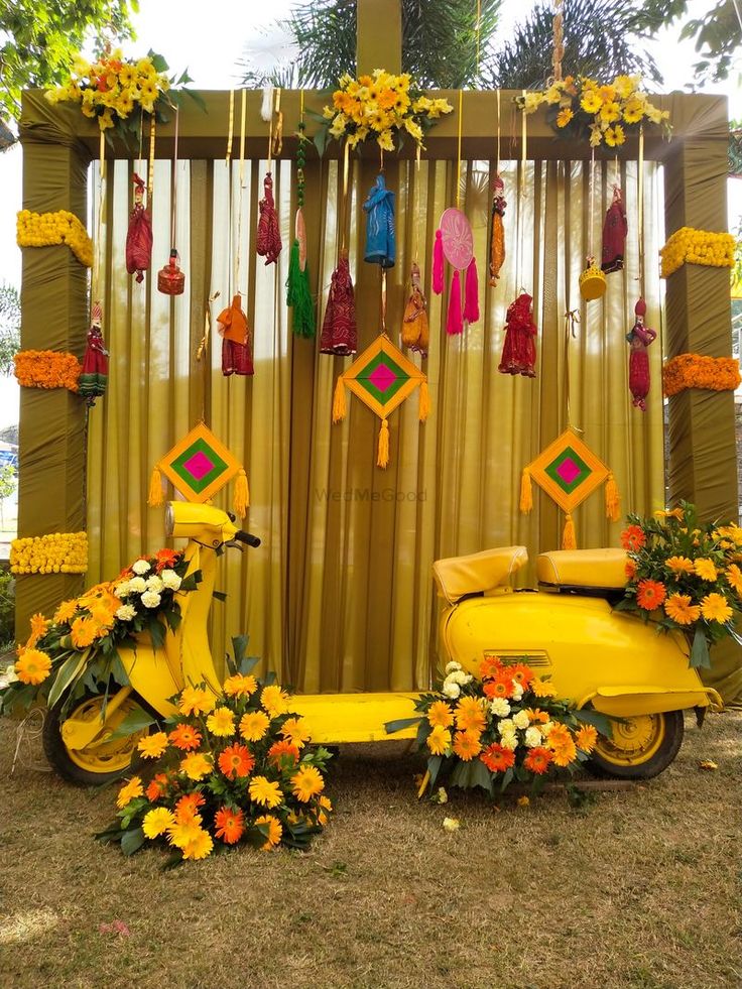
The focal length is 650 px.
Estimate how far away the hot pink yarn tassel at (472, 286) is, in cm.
281.6
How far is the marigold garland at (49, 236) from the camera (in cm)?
282.6
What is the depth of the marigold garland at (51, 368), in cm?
281.2
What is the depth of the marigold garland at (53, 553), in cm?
278.9
